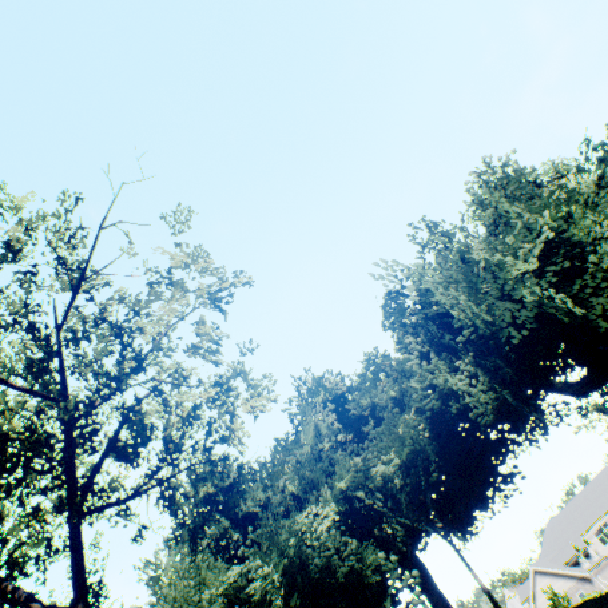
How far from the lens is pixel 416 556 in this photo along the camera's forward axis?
42281mm

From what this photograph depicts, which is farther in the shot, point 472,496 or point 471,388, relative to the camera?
point 472,496

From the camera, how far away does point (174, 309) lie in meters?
15.4

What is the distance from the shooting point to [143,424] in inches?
543

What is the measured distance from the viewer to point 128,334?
15920 mm

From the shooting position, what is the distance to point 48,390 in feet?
47.2

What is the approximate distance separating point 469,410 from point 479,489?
16330 mm

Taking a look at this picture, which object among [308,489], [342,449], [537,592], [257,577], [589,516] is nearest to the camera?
[257,577]

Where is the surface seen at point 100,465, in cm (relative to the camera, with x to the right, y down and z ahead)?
(-719, 573, 1516)

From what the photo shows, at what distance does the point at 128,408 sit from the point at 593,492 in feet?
251

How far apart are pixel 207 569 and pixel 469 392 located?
927 inches

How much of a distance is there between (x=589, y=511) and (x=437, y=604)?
1600 inches

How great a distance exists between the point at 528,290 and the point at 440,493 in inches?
1039

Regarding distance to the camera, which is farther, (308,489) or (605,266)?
(308,489)

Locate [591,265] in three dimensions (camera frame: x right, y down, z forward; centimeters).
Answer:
(1319, -177, 1969)

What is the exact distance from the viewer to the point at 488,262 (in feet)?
72.8

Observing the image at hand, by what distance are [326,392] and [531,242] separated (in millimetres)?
29598

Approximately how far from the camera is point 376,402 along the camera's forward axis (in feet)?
147

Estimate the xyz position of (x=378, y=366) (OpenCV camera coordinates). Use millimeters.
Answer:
(9382, 7863, 53561)

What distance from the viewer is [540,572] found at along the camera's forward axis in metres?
58.7

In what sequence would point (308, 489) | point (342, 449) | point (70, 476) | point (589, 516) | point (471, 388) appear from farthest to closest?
point (589, 516) > point (342, 449) > point (308, 489) > point (471, 388) > point (70, 476)

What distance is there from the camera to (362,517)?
116 feet

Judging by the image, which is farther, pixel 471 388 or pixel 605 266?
pixel 471 388
